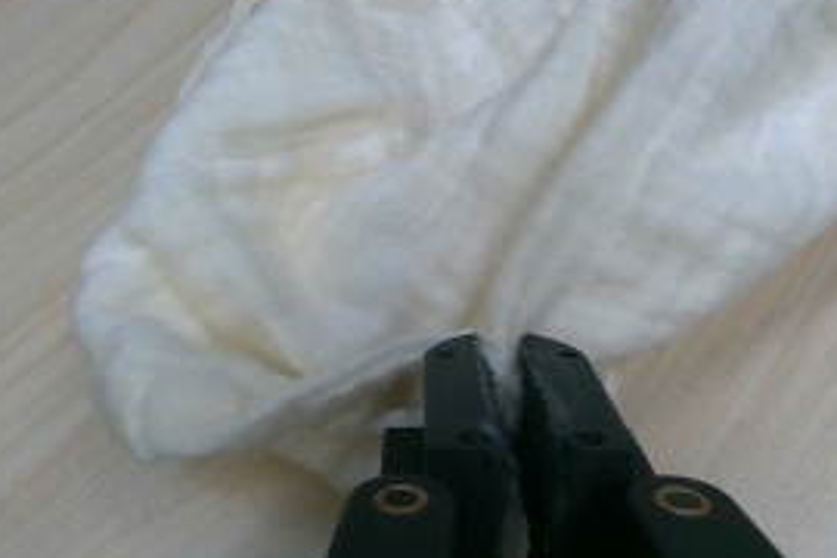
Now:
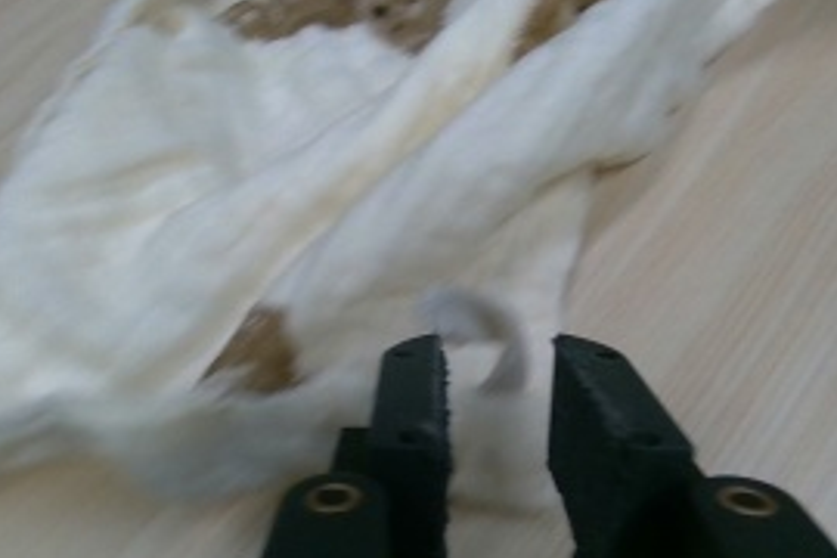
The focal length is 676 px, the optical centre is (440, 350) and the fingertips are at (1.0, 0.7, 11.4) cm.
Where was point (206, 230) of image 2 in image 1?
[398, 201]
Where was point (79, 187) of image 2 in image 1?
[265, 142]
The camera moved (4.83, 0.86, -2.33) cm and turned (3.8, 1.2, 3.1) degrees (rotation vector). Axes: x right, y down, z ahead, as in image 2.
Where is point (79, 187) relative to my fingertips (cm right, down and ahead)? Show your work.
Match in image 1: (265, 142)
Lens distortion: small
Corrected for the turn = (265, 142) rotated by (-3.8, -1.2, -3.1) degrees = (243, 199)
Disparity in x = 243 - 79 = 164 px
Pixels from centre = 243 - 440 = -197 px
Depth = (focal length * move right - pixels from centre * move ahead) / disparity = (676 * 4.83 - (-197) * (-2.33)) / 164 = (3265.08 - 459.01) / 164 = 2806.07 / 164 = 17.1 cm
Right of the camera = (x - centre x) * depth / focal length = (79 - 440) * 17.1 / 676 = -9.1 cm
Down from the camera = (y - centre y) * depth / focal length = (187 - 350) * 17.1 / 676 = -4.1 cm
From the fingertips = (right, down, depth) - fingertips = (-9.1, -4.1, 17.1) - (1.0, 0.7, 11.4) = (-10.1, -4.8, 5.7) cm
Between the fingers? no
